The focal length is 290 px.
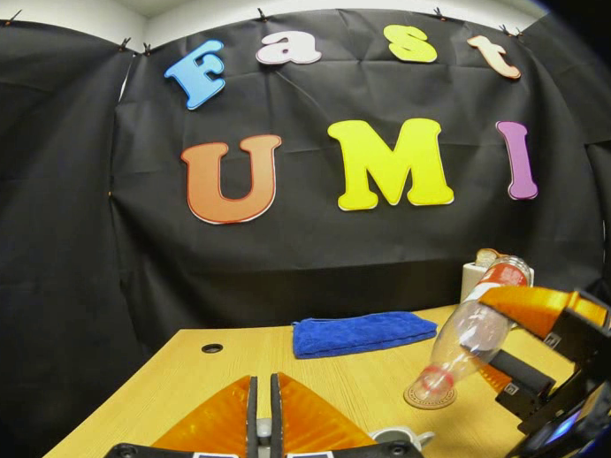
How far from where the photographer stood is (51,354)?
42.7cm

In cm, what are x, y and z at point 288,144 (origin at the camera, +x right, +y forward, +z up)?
(-4.2, 77.6, 27.5)

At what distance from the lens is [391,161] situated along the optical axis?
0.737 m

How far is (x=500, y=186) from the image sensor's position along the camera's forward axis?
27.77 inches

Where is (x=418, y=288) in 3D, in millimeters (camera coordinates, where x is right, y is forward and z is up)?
(315, 718, -176)

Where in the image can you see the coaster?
[429,396]

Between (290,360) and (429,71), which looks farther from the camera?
(429,71)

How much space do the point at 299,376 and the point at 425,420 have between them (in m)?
0.248

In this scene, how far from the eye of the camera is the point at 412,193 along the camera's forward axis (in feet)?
2.386

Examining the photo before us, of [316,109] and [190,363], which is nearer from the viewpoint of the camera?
[190,363]

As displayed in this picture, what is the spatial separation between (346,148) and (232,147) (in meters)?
0.325

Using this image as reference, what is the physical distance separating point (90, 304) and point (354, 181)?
32.34 inches

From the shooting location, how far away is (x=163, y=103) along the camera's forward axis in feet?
2.689

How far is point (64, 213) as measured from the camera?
0.564 meters

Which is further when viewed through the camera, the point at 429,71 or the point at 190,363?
the point at 429,71

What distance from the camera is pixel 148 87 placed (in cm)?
82.7

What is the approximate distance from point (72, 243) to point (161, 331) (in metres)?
0.404

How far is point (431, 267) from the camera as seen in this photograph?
2.338 ft
